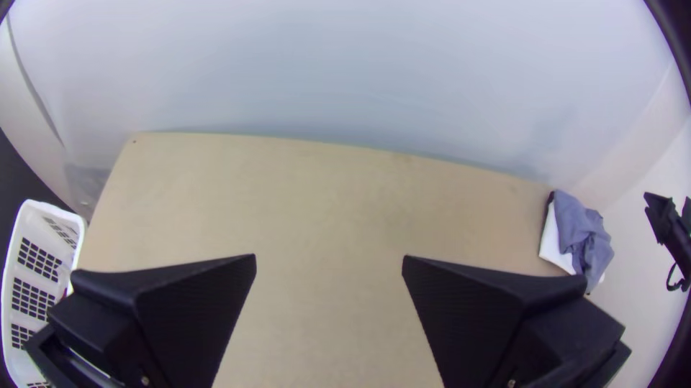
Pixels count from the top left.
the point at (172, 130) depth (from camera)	17.4 in
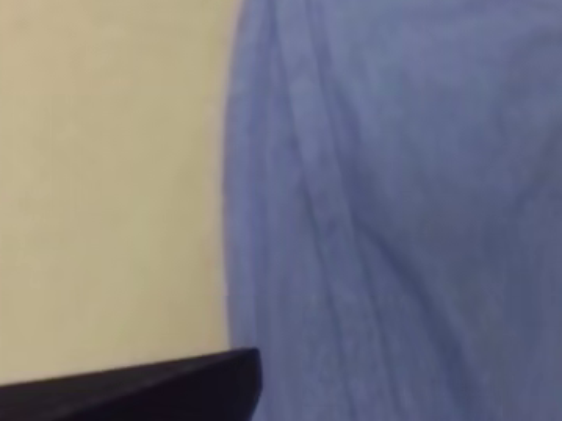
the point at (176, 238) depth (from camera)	10.3 in
